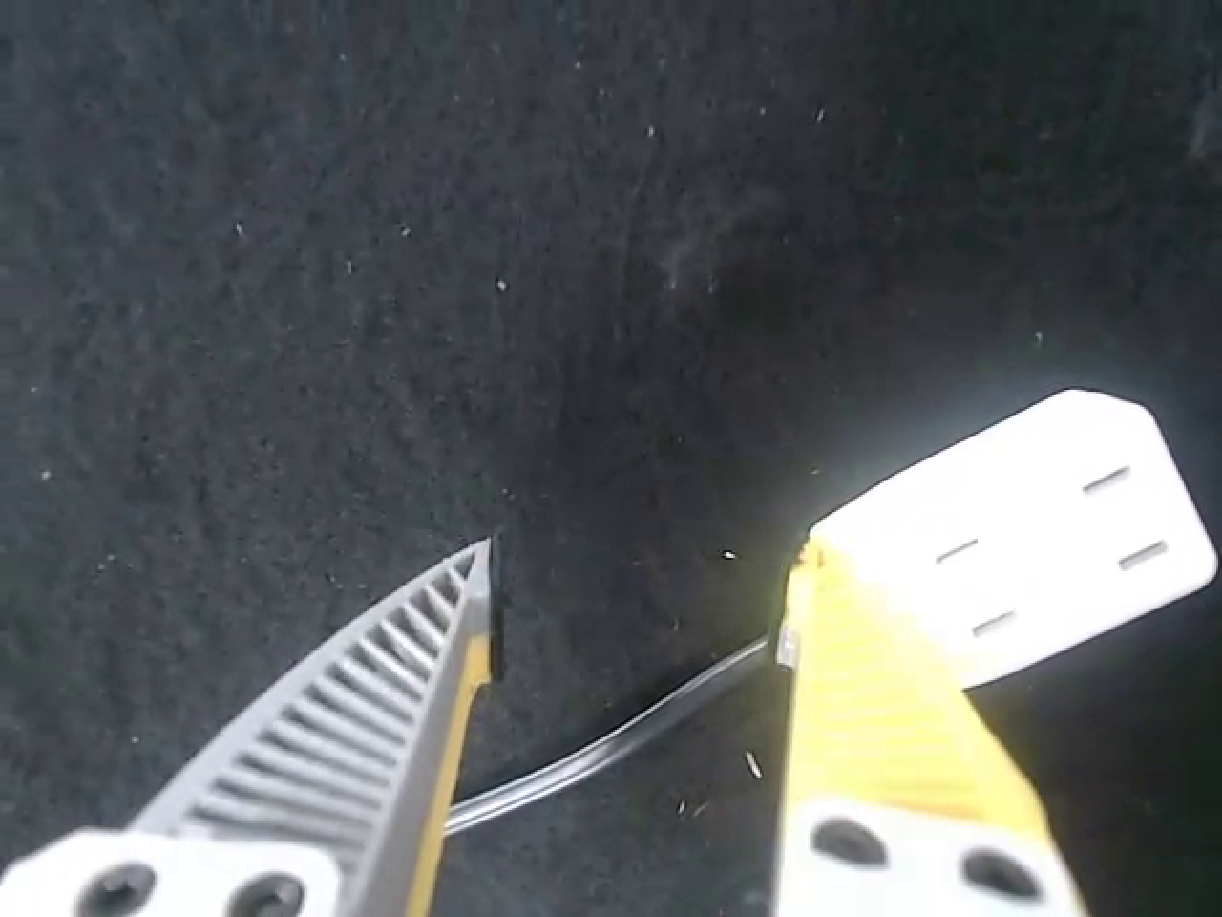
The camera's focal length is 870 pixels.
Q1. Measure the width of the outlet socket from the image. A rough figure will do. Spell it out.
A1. four centimetres

